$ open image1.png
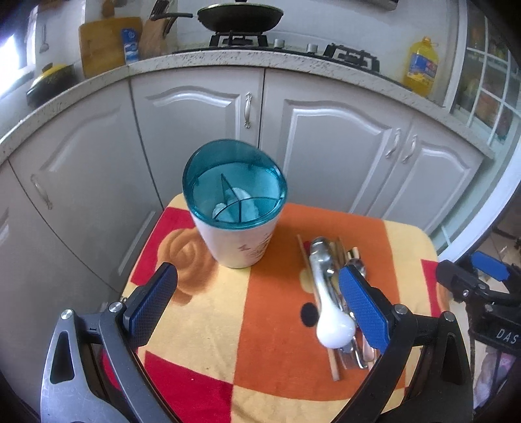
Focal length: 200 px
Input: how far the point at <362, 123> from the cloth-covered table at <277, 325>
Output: Roughly 53.9 cm
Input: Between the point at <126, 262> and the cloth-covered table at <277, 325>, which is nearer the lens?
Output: The cloth-covered table at <277, 325>
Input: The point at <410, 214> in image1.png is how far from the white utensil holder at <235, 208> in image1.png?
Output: Roughly 79.1 cm
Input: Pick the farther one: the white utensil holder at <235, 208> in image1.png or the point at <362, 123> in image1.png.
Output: The point at <362, 123> in image1.png
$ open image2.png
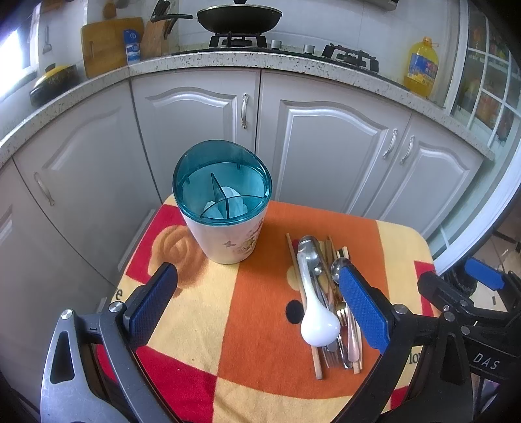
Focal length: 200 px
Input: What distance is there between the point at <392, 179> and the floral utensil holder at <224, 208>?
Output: Roughly 60.6 cm
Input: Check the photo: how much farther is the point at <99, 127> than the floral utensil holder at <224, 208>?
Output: Roughly 16.4 cm
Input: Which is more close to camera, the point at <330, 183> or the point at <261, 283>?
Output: The point at <261, 283>
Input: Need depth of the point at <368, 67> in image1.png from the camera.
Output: Roughly 54.2 cm
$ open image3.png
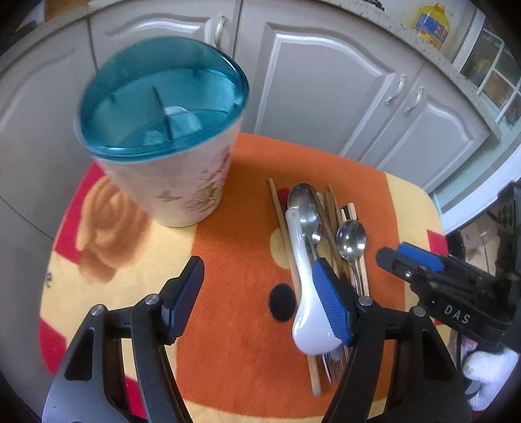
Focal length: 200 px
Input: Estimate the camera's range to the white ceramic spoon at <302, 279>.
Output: Roughly 17.3 cm
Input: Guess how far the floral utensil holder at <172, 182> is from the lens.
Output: Roughly 10.9 cm
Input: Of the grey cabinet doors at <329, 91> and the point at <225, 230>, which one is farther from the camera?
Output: The grey cabinet doors at <329, 91>
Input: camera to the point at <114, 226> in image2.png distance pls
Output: Roughly 59.8 cm
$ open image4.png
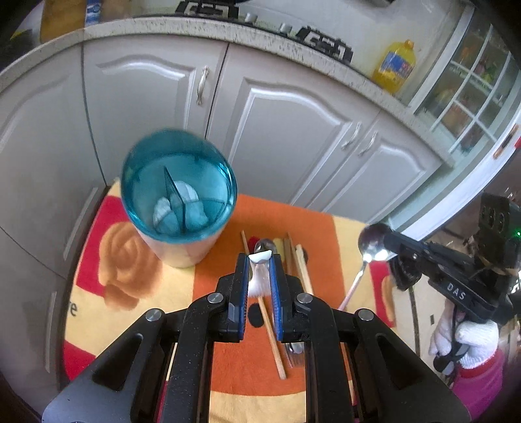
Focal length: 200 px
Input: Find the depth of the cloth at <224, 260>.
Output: Roughly 28.6 cm
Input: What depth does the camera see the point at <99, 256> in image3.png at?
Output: Roughly 15.5 cm
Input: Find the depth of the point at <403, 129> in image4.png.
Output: Roughly 47.3 cm
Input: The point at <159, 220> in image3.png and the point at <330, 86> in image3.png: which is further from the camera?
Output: The point at <330, 86> in image3.png
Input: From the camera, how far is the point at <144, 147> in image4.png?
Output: Roughly 18.1 cm
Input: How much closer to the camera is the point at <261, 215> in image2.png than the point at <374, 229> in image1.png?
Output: 12.0 cm
